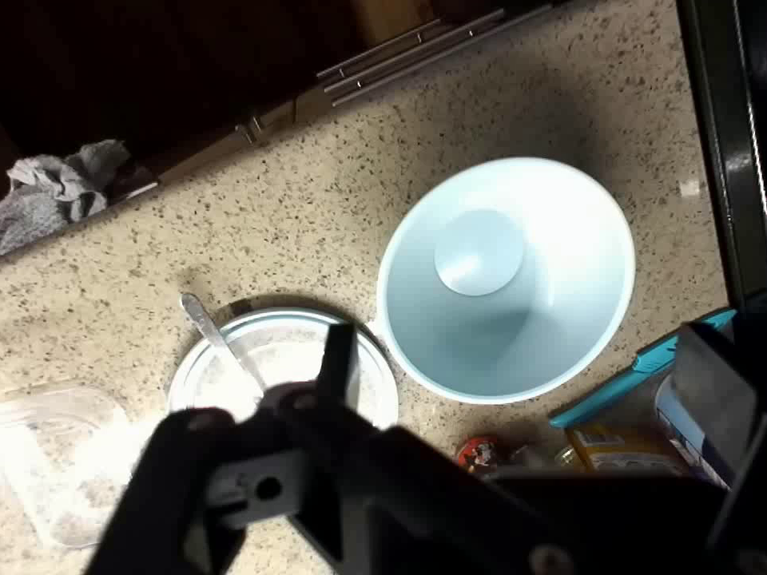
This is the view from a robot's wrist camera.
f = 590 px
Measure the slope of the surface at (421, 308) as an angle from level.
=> About 56 degrees.
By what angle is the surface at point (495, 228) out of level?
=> About 1 degree.
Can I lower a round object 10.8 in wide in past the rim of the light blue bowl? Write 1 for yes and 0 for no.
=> 0
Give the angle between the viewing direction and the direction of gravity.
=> About 24 degrees.
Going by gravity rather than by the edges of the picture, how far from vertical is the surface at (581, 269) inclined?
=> About 17 degrees.
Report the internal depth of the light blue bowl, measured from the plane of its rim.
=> About 3.0 in.
